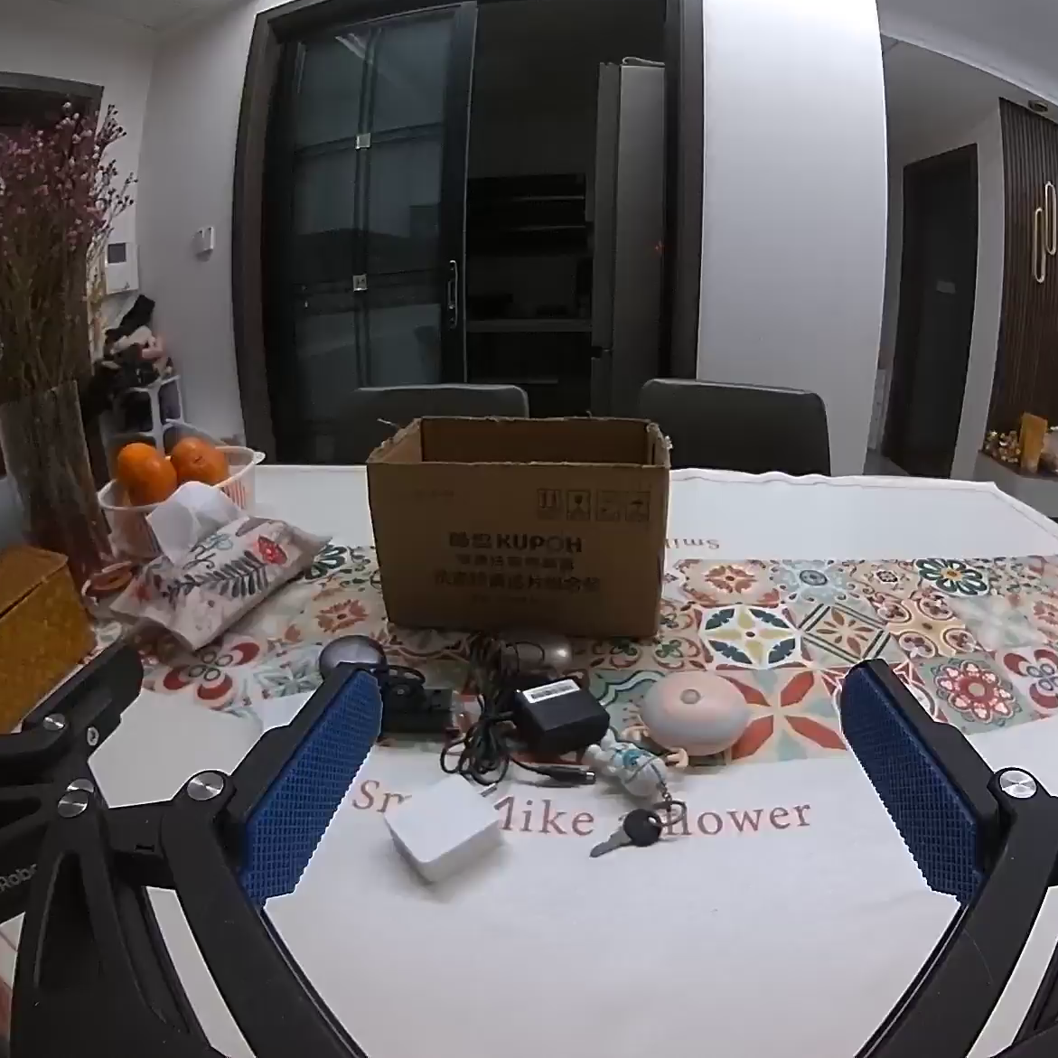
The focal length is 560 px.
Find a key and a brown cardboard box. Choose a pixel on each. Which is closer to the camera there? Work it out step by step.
Key: at (642, 823), depth ≈ 27.4 cm
Brown cardboard box: at (501, 521), depth ≈ 40.1 cm
Comparison: 27.4 < 40.1
Closer: key
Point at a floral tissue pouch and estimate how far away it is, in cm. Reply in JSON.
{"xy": [230, 570], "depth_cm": 42.6}
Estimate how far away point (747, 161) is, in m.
1.358
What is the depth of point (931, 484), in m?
0.839
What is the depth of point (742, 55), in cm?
121.9
